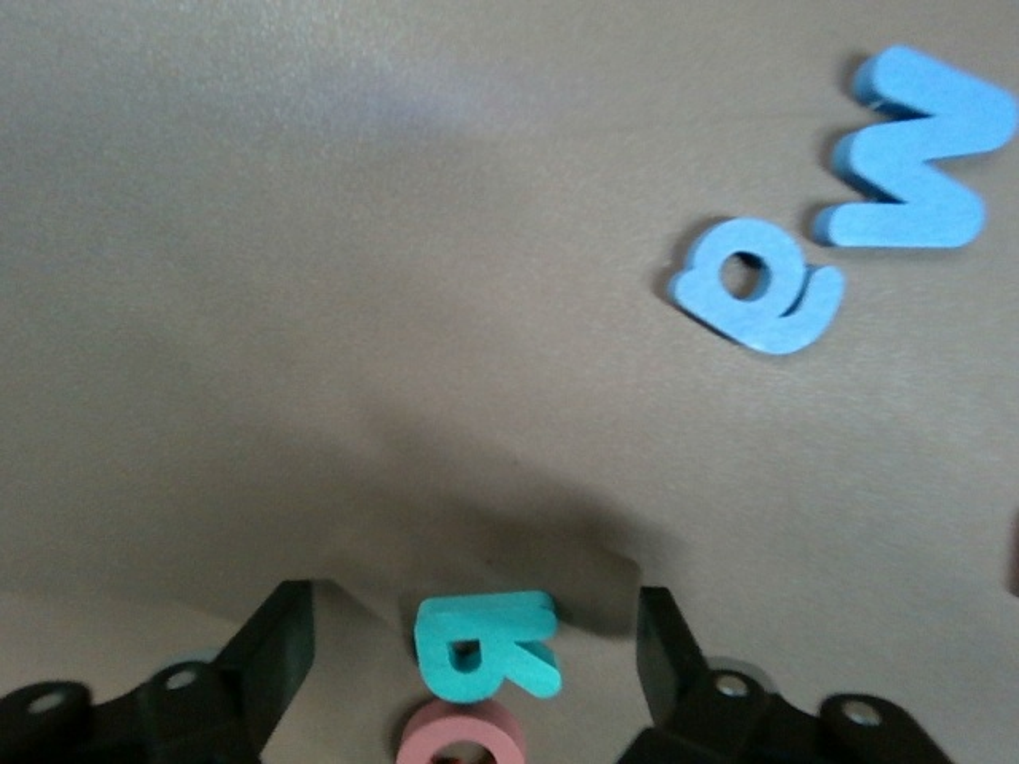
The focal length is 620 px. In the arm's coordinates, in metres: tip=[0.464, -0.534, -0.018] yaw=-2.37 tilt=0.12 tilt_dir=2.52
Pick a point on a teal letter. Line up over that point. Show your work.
Teal letter: at (476, 645)
Spot straight below the gripper: (475, 621)
Gap right in the image ≈ 0.001 m
Gap up in the image ≈ 0.002 m
Image right, in the arm's axes = (cos(yaw), sin(yaw)) = (cos(-2.37), sin(-2.37)) = (-0.717, -0.697)
Image up, in the arm's axes = (-sin(yaw), cos(yaw)) = (0.697, -0.717)
Move = gap right × image right + gap up × image up = 0.001 × (-0.717, -0.697) + 0.002 × (0.697, -0.717) = (0.001, -0.002) m
Goal = tip + move = (0.464, -0.534) + (0.001, -0.002) = (0.465, -0.536) m
Distance to move = √(0.001² + (-0.002)²) = 0.002 m
Already lined up (within 0.02 m)? 0.002 < 0.02, so yes
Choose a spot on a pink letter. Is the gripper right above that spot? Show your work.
Pink letter: at (464, 732)
Spot straight below the gripper: (475, 621)
Gap right in the image ≈ -0.003 m
Gap up in the image ≈ -0.020 m
Image right, in the arm's axes = (cos(yaw), sin(yaw)) = (cos(-2.37), sin(-2.37)) = (-0.717, -0.697)
Image up, in the arm's axes = (-sin(yaw), cos(yaw)) = (0.697, -0.717)
Move = gap right × image right + gap up × image up = -0.003 × (-0.717, -0.697) + (-0.020) × (0.697, -0.717) = (-0.012, 0.016) m
Goal = tip + move = (0.464, -0.534) + (-0.012, 0.016) = (0.452, -0.518) m
Distance to move = √((-0.012)² + 0.016²) = 0.02000 m
Lined up (within 0.02 m)? 0.02000 ≥ 0.02, so no
